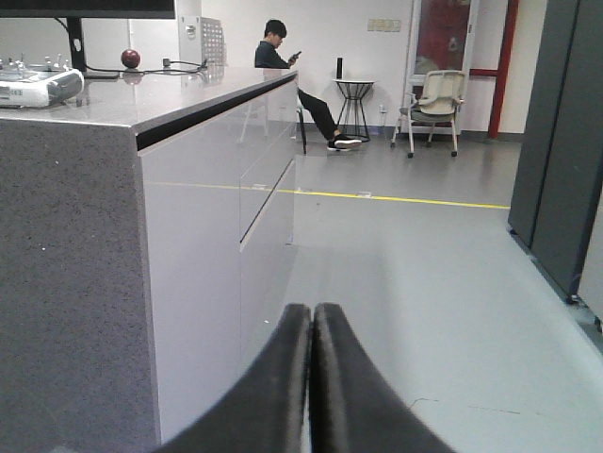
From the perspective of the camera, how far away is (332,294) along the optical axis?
213.2 cm

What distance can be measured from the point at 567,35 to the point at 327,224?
5.314 ft

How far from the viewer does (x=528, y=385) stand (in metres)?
1.589

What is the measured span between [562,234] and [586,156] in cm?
39.3

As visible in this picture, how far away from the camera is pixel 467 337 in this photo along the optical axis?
1848 mm

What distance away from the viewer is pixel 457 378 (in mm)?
1614

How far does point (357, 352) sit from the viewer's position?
92 mm

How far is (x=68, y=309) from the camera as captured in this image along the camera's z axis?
0.766m

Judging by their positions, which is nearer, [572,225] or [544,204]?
[572,225]

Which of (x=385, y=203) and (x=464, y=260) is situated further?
(x=385, y=203)

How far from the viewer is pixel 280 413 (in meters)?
0.071

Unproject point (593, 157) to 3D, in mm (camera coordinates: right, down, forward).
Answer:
(1271, -211, 1962)

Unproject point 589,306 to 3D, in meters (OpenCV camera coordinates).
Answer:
(1.221, 0.401, 1.910)

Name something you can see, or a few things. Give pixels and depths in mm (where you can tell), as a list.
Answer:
- seated person [268, 54]
- dark cabinet [562, 142]: 2270 mm

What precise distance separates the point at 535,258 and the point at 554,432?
4.437 ft

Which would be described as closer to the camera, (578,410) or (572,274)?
(578,410)

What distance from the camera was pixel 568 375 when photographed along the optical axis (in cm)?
165.0

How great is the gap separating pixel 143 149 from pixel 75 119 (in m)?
0.109
